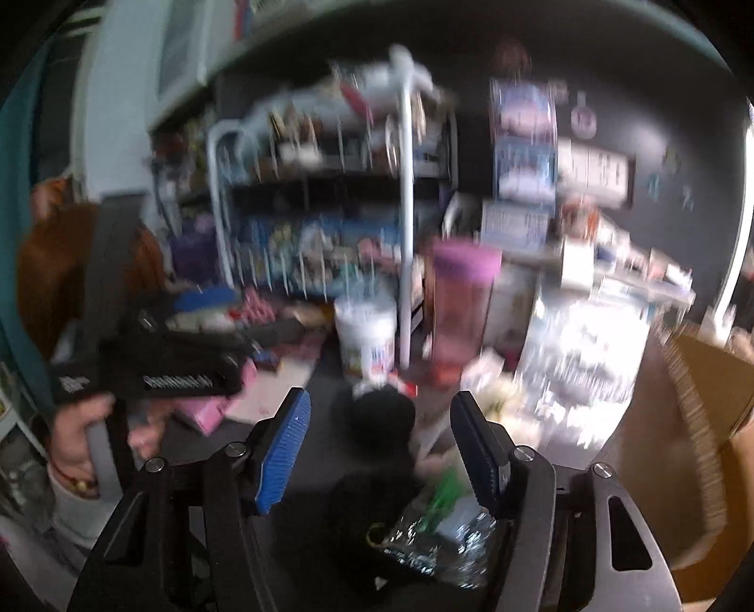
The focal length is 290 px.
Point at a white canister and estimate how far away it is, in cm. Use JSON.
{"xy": [365, 321], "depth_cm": 30.9}
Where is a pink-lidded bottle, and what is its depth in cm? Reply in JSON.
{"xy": [467, 269], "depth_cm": 25.3}
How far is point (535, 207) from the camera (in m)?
0.316
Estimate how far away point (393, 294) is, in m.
0.376
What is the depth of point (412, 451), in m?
0.251
